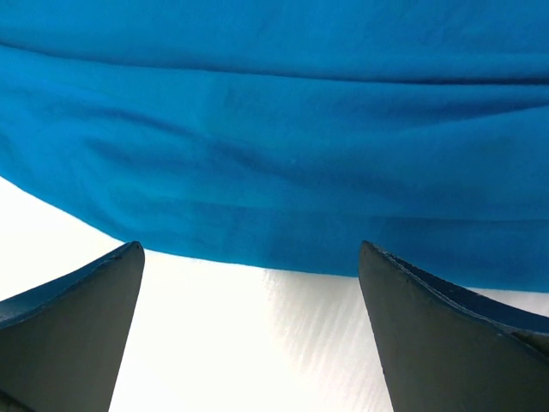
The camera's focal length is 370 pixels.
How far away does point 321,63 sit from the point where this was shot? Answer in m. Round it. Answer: I'd say 0.16 m.
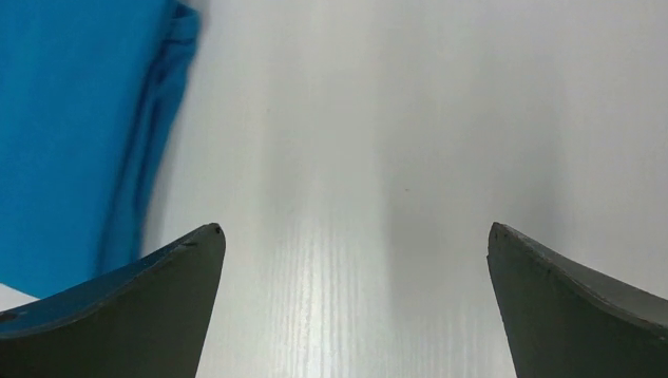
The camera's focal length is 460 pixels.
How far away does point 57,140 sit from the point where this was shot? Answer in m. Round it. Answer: I'd say 0.29 m.
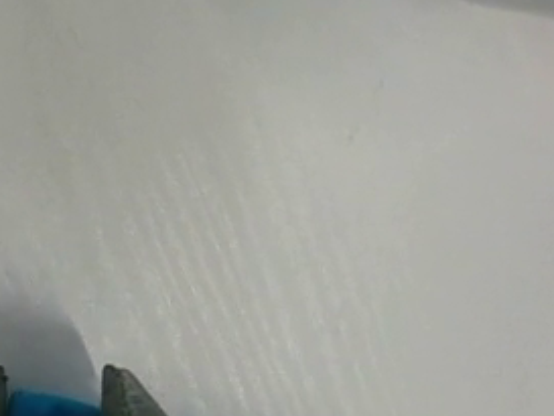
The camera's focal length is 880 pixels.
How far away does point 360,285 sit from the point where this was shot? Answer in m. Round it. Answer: I'd say 0.18 m.
